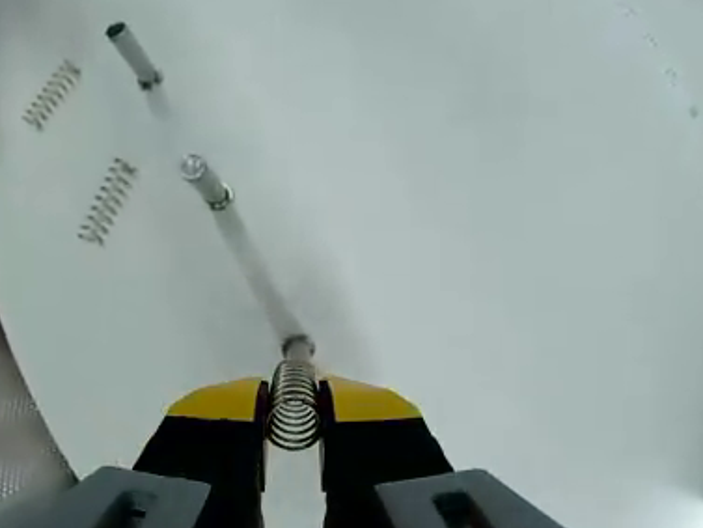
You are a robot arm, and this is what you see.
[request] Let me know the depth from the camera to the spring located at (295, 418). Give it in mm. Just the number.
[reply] 110
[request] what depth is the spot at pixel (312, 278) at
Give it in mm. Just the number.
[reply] 210
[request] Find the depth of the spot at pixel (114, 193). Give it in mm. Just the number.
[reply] 198
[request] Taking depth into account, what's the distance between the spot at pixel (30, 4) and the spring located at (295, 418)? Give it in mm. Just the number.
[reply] 367
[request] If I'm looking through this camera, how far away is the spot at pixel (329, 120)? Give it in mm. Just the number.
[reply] 218
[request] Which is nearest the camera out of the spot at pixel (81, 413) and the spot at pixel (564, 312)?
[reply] spot at pixel (81, 413)
